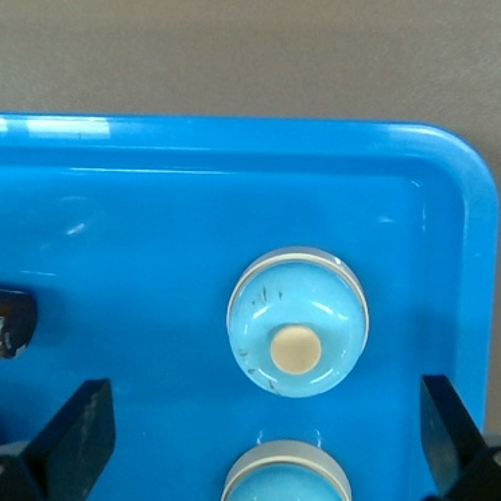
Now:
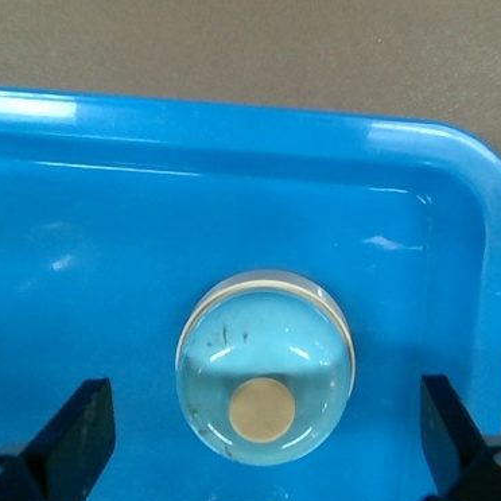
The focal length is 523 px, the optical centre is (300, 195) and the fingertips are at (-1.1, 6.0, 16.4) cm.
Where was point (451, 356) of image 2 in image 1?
[443, 313]
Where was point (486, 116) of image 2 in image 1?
[466, 114]
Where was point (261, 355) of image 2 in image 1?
[293, 309]
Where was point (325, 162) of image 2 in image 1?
[335, 158]
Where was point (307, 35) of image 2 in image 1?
[318, 58]
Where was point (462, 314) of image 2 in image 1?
[450, 274]
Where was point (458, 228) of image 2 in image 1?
[444, 205]
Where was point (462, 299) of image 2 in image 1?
[449, 262]
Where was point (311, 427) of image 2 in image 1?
[334, 367]
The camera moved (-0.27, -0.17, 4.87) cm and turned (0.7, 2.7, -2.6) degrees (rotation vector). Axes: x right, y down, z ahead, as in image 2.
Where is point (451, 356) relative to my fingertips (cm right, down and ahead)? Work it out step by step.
Same point in image 1: (443, 313)
Lens distortion: small
Corrected for the turn = (443, 313) rotated by (-0.7, -2.7, 2.6) degrees = (412, 324)
Shift in x = 412 - 451 = -39 px
Pixels from centre = 412 - 300 = 112 px
Depth = (focal length × move right - pixels from centre × move ahead) / shift = (523 × (-0.27) - 112 × 4.87) / (-39) = (-141.21 - 545.44) / (-39) = -686.65 / (-39) = 17.6 cm
Right of the camera = (x - centre x) × depth / focal length = (451 - 300) × 17.6 / 523 = 5.1 cm
Down from the camera = (y - centre y) × depth / focal length = (356 - 195) × 17.6 / 523 = 5.4 cm
From the fingertips = (right, down, depth) - fingertips = (5.1, 5.4, 17.6) - (-1.1, 6.0, 16.4) = (6.2, -0.6, 1.2) cm
Between the fingers? no
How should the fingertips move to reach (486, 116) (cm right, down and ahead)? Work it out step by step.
Same point in image 1: (466, 114)
Lens distortion: small
Corrected for the turn = (466, 114) rotated by (-0.7, -2.7, 2.6) degrees = (442, 129)
Shift in x = 442 - 486 = -44 px
Pixels from centre = 442 - 300 = 142 px
Depth = (focal length × move right - pixels from centre × move ahead) / shift = (523 × (-0.27) - 142 × 4.87) / (-44) = (-141.21 - 691.54) / (-44) = -832.75 / (-44) = 18.9 cm
Right of the camera = (x - centre x) × depth / focal length = (486 - 300) × 18.9 / 523 = 6.7 cm
Down from the camera = (y - centre y) × depth / focal length = (116 - 195) × 18.9 / 523 = -2.9 cm
From the fingertips = (right, down, depth) - fingertips = (6.7, -2.9, 18.9) - (-1.1, 6.0, 16.4) = (7.8, -8.9, 2.5) cm
Between the fingers? no
